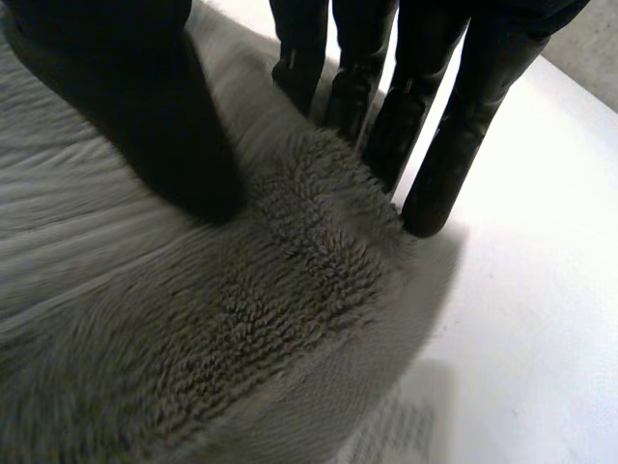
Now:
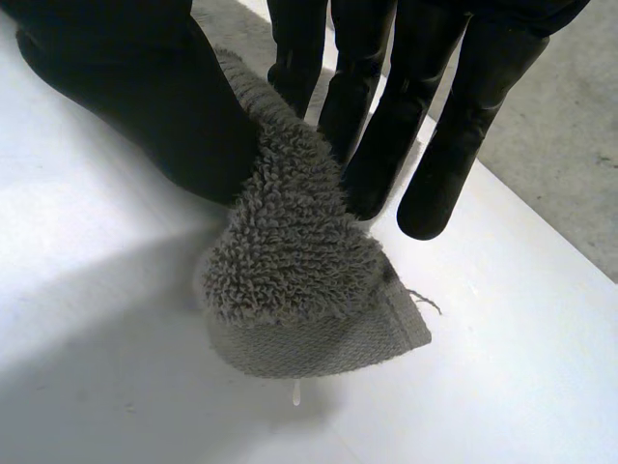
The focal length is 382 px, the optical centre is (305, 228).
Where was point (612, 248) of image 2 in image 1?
out of view
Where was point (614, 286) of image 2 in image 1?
out of view
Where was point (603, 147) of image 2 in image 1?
out of view
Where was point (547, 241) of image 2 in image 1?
out of view
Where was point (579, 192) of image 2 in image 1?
out of view
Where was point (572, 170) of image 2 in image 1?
out of view
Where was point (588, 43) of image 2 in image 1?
out of view
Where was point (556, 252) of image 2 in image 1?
out of view
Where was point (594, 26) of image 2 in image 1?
out of view
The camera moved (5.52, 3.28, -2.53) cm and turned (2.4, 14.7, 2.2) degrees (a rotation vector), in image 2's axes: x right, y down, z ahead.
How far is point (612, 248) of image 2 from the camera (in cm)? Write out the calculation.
Match in image 1: out of view, so can't triangulate
Estimated depth ≈ 52.8 cm
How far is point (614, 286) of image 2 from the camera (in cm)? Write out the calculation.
Match in image 1: out of view, so can't triangulate
Estimated depth ≈ 51.0 cm
